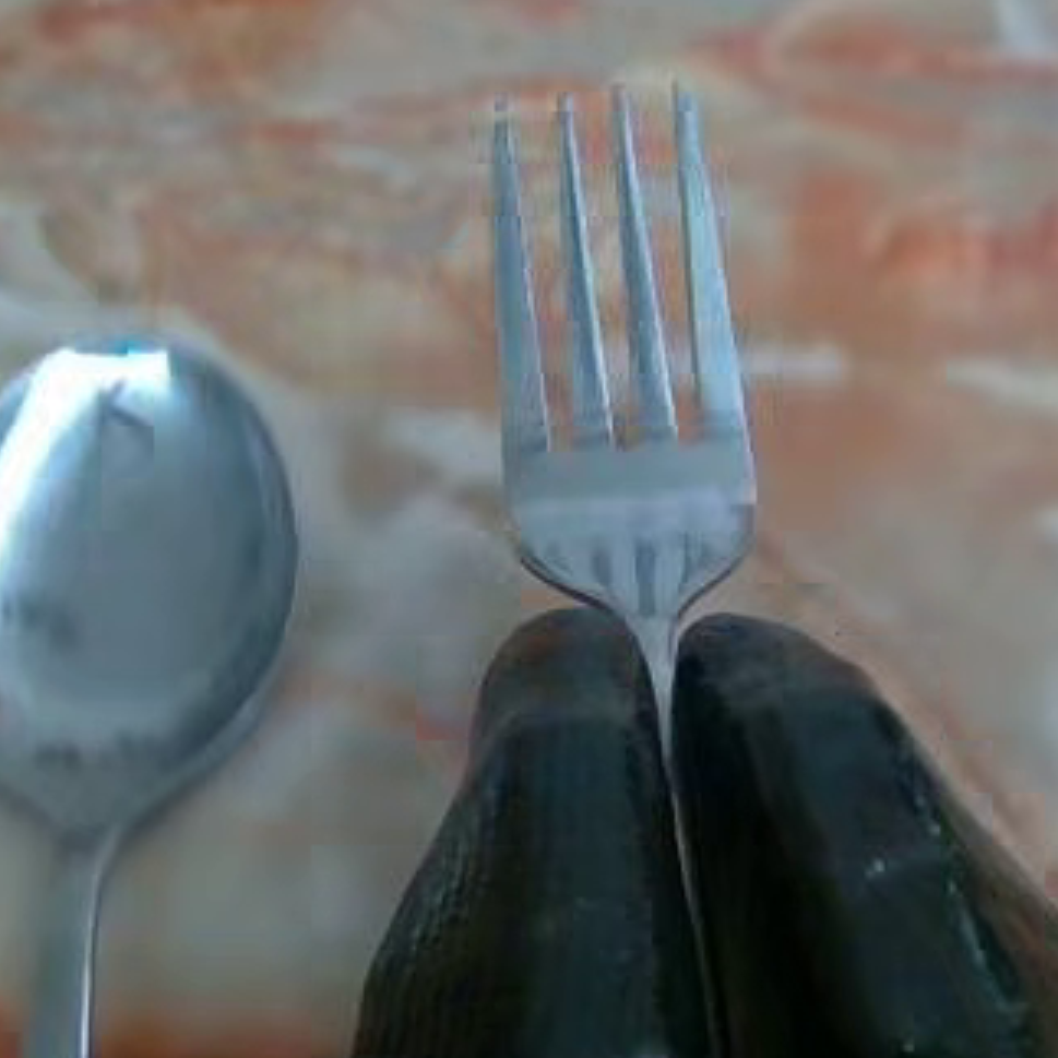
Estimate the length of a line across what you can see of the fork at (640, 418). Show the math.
True span: about 2.5 cm
Edges: (503, 431), (744, 409)
Span in the image = sqrt((744 - 503)^2 + (431 - 409)^2) = 242 px
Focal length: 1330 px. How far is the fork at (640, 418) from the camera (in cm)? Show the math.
Distance from the camera = focal length * true span / span in the image = 1330 * 2.5 / 242 = 13.7 cm
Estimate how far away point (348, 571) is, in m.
0.151
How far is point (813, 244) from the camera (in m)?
0.190
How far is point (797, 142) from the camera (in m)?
0.210
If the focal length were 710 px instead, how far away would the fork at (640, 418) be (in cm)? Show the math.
Distance from the camera = focal length * true span / span in the image = 710 * 2.5 / 242 = 7.3 cm
